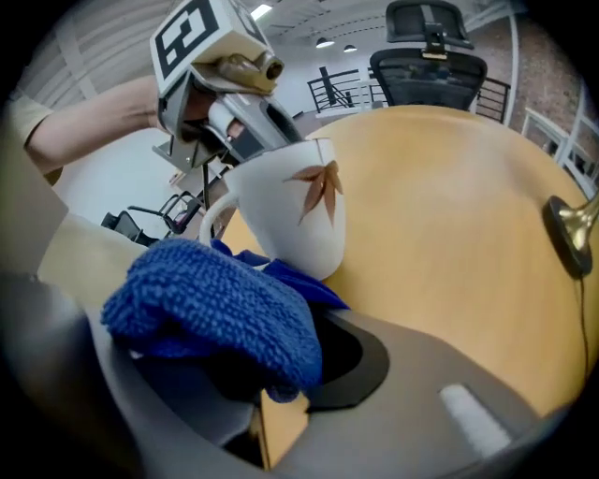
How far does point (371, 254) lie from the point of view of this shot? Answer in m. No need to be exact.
0.13 m.
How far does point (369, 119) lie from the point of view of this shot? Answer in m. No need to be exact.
0.32 m.
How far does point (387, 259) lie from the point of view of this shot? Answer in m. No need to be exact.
0.12 m.
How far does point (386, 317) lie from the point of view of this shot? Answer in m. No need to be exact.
0.10 m.
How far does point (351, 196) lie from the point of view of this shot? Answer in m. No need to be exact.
0.18 m.
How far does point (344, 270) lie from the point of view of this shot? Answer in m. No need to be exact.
0.13 m.
